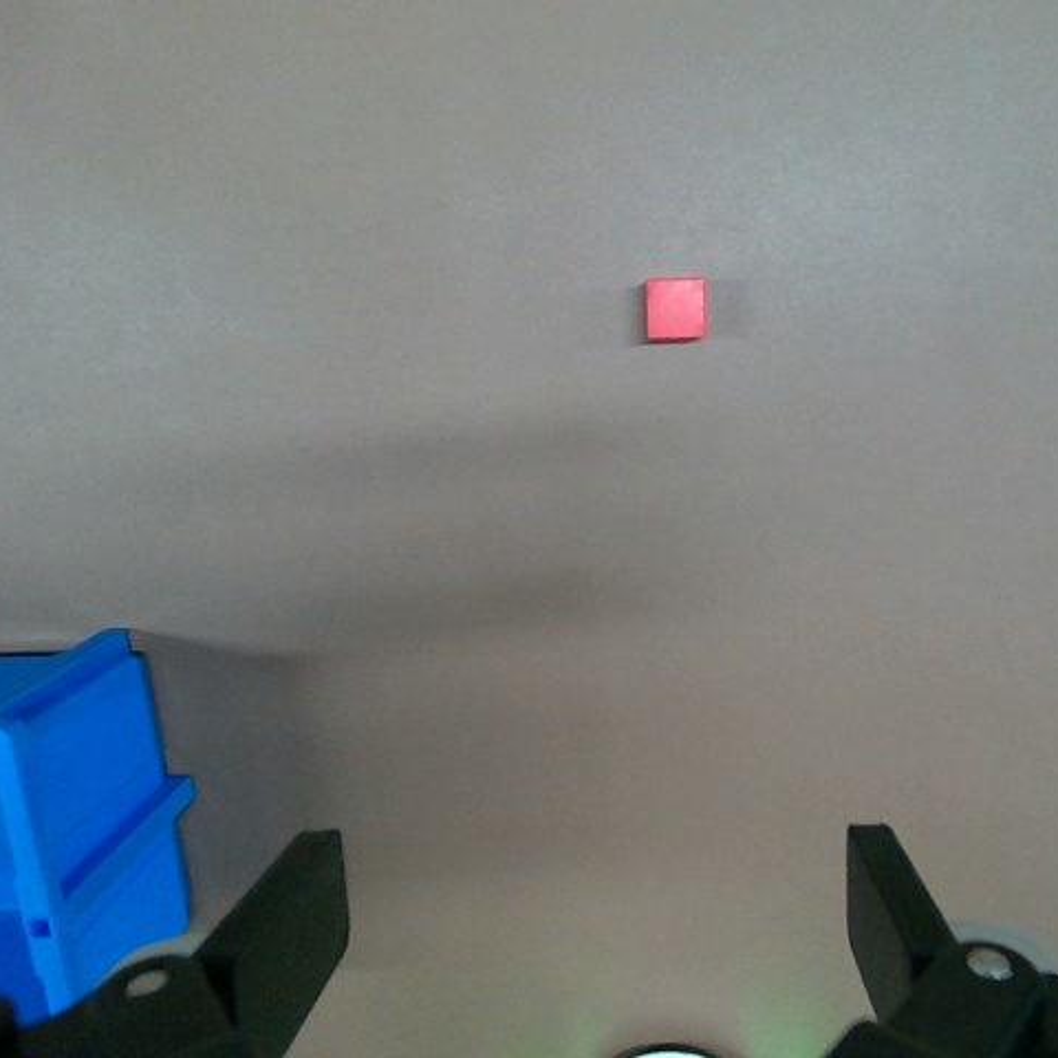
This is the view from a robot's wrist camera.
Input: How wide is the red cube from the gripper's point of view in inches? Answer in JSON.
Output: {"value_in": 1.5}
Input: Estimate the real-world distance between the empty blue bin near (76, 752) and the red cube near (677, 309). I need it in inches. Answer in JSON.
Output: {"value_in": 18.0}
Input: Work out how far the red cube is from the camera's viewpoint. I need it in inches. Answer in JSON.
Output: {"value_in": 20.0}
